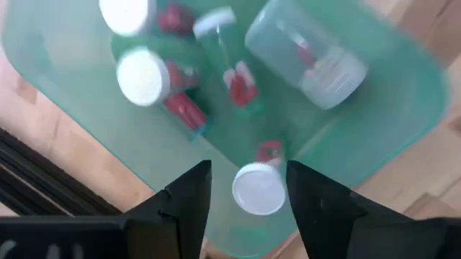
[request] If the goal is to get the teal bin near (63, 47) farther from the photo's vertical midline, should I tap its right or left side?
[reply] right
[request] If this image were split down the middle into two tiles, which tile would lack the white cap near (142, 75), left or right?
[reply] right
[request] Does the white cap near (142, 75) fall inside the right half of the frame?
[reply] no
